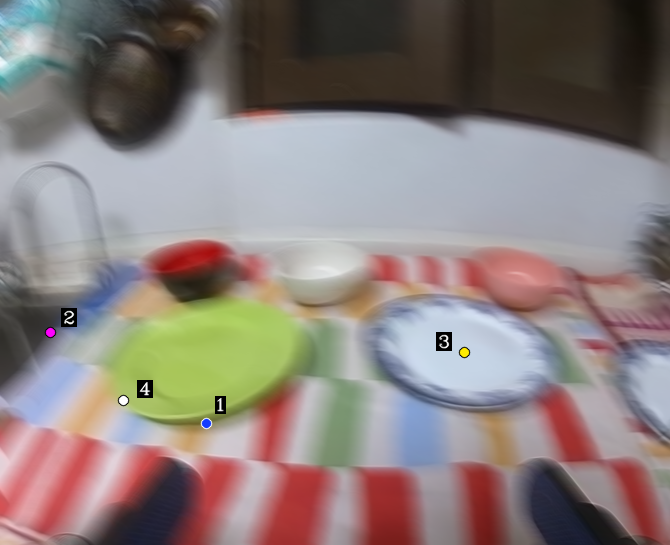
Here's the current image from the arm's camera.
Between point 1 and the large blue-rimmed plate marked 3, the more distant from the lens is the large blue-rimmed plate marked 3.
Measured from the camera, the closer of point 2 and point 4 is point 4.
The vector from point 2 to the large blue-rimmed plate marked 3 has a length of 29 inches.
